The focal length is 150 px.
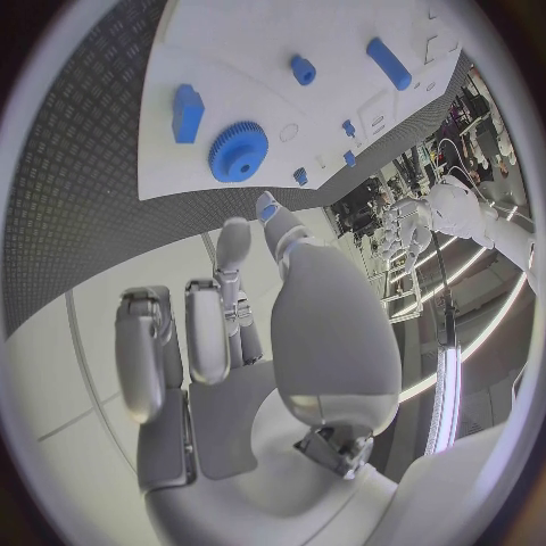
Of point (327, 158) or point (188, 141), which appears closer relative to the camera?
point (188, 141)

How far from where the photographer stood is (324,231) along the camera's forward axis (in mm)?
1329

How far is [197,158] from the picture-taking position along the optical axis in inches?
4.77

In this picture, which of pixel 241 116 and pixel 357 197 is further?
pixel 357 197

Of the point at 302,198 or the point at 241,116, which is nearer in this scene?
the point at 241,116

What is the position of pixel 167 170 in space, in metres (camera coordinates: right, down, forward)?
(-0.091, -0.076, 0.110)

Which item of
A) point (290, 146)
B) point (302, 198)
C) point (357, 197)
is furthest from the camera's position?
point (357, 197)

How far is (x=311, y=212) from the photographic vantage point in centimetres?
129.6

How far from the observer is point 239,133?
4.31 inches

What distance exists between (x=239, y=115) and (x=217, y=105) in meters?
0.02

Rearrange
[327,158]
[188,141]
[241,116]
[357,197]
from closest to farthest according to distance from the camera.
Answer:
[188,141]
[241,116]
[327,158]
[357,197]

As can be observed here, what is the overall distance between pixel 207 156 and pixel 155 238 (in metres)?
0.13

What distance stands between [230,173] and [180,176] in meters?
0.05

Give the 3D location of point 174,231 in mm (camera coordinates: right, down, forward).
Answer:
(-144, -52, 209)

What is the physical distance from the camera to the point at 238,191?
8.68 inches

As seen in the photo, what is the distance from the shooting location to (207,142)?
11.2cm

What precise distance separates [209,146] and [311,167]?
0.665 ft

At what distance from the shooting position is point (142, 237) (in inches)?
6.50

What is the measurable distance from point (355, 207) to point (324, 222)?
628 millimetres

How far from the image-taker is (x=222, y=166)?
0.13m

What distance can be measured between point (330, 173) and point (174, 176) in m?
0.34

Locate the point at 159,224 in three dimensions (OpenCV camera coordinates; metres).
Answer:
(-0.144, -0.053, 0.172)

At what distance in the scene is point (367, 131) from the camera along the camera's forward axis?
185 mm
